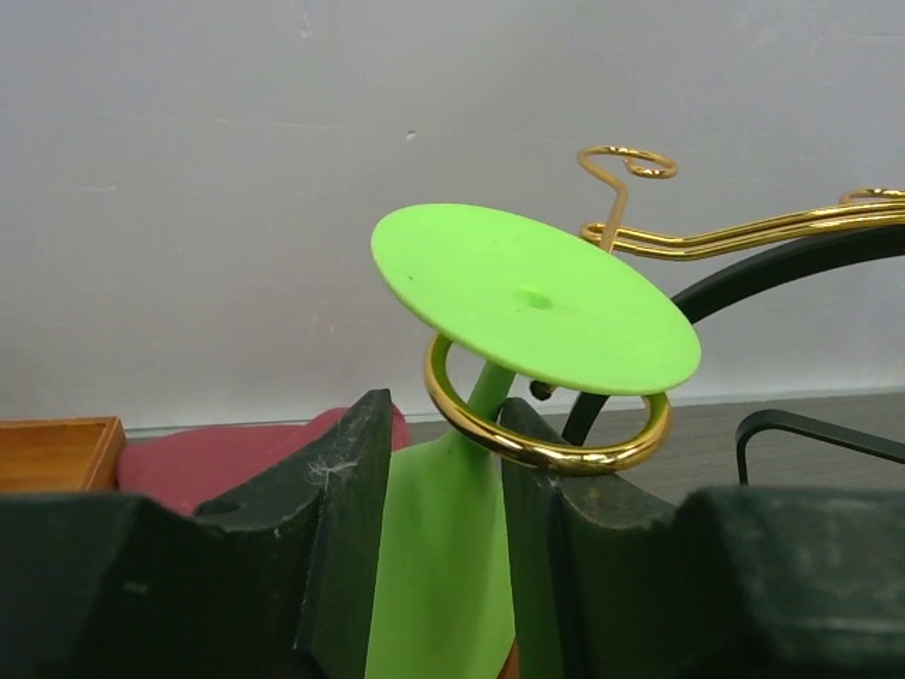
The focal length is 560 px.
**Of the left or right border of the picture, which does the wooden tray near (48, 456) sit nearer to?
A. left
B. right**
A

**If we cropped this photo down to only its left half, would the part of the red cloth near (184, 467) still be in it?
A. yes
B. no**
A

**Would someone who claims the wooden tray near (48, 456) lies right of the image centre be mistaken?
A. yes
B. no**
A

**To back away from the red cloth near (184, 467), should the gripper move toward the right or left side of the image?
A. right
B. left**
A

